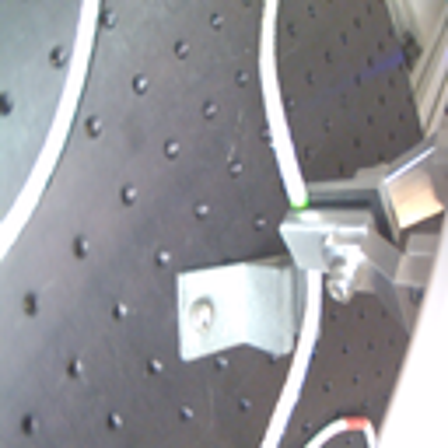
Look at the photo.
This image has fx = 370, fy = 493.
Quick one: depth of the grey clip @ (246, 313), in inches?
Approximately 6.9 in.
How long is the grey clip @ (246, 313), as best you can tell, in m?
It comes to about 0.048 m.
